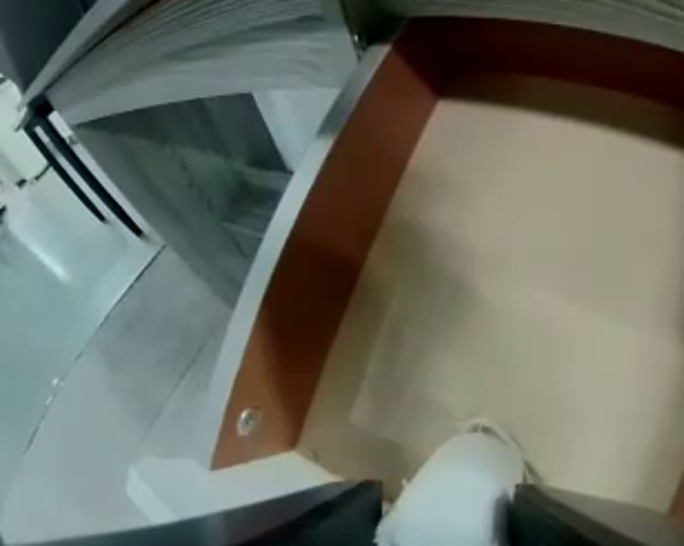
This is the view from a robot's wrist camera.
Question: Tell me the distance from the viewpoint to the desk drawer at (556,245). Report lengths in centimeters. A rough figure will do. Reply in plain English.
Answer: Somewhere near 13 centimeters.

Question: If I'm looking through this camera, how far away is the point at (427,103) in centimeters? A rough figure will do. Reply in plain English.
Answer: The point at (427,103) sits about 18 centimeters away.

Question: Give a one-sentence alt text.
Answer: A wrist or gripper camera looks down into an open drawer with a white object at its near edge.

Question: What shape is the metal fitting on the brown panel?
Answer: Small and round

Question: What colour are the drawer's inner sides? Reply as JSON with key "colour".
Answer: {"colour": "reddish-brown"}

